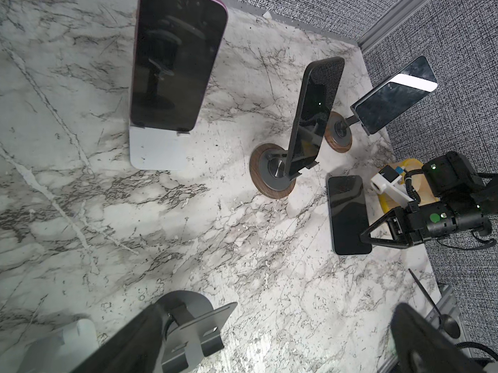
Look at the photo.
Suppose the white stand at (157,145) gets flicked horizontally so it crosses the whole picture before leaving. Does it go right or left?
right

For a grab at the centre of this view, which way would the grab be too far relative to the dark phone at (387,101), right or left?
left

